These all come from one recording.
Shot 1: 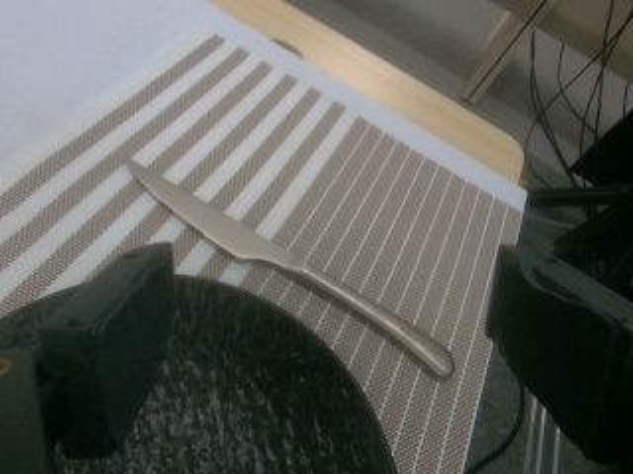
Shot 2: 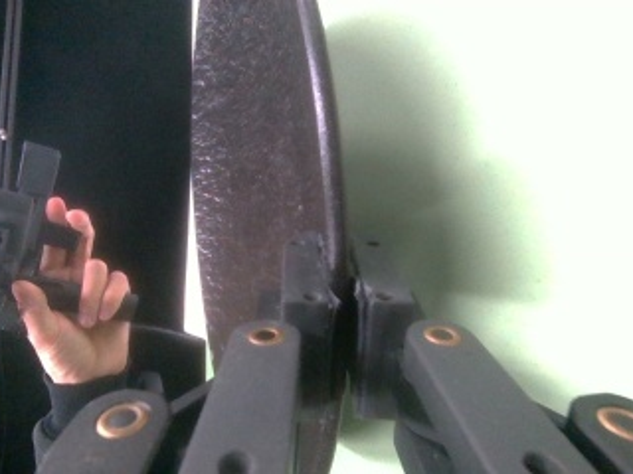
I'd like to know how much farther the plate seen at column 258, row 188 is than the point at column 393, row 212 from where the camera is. 38 millimeters.
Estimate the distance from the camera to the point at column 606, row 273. 84 millimeters.
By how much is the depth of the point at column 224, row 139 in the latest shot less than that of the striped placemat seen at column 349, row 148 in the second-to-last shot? 114 millimeters.
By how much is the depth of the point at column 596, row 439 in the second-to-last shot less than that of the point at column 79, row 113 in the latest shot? 1038 millimeters.
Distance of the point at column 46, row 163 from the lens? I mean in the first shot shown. 242 millimeters.
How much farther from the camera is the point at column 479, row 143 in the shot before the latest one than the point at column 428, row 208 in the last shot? 274 millimeters.
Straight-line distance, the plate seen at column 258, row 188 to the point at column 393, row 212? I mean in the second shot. 65 millimeters.
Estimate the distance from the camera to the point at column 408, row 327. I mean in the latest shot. 76 millimeters.
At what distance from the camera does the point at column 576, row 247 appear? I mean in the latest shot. 90 millimeters.
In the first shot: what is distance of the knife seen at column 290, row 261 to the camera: 257 millimeters.
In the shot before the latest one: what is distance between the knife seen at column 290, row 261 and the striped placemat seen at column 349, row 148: 115 millimeters.
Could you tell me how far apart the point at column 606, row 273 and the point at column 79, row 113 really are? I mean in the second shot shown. 1280 millimeters.
